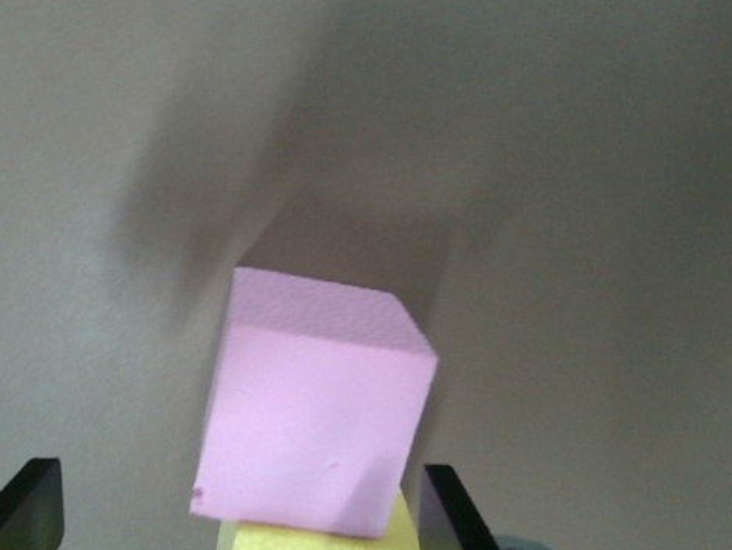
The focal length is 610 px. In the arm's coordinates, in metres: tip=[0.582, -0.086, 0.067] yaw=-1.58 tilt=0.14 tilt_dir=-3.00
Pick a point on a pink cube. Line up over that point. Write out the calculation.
Pink cube: pixel (310, 403)
Where the gripper would land: (243, 469)
Offset right in the picture: about 0.020 m
Offset up in the picture: about 0.020 m
Picture right, in the arm's axes = (cos(yaw), sin(yaw)) = (cos(-1.58), sin(-1.58)) = (-0.009, -1.000)
Picture up, in the arm's axes = (-sin(yaw), cos(yaw)) = (1.000, -0.009)
Move = offset right * picture right + offset up * picture up = 0.020 * (-0.009, -1.000) + 0.020 * (1.000, -0.009) = (0.020, -0.020) m
Goal = tip + move = (0.582, -0.086) + (0.020, -0.020) = (0.602, -0.106) m
Distance to move = sqrt(0.020^2 + (-0.020)^2) = 0.028 m
Lined up before the move (within 0.02 m)? 0.028 >= 0.02, so no
